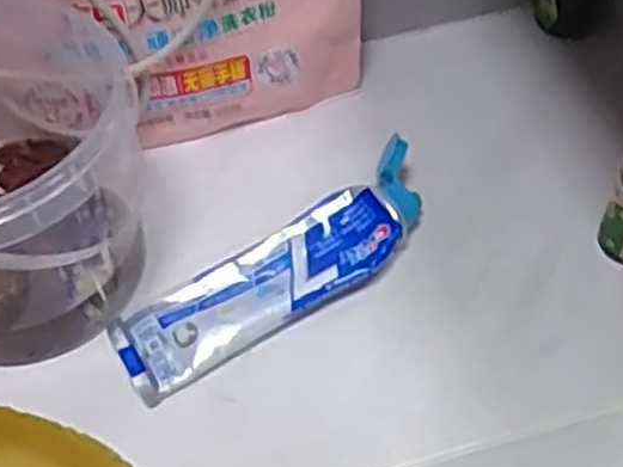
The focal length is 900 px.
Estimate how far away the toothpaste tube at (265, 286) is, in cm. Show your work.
Opposite edges: (128, 377), (409, 187)
True size ~ 18.9 cm
Apparent size = sqrt((409 - 128)**2 + (377 - 187)**2) = 339 px
Depth = focal length * true size / apparent size = 900 * 18.9 / 339 = 50.2 cm
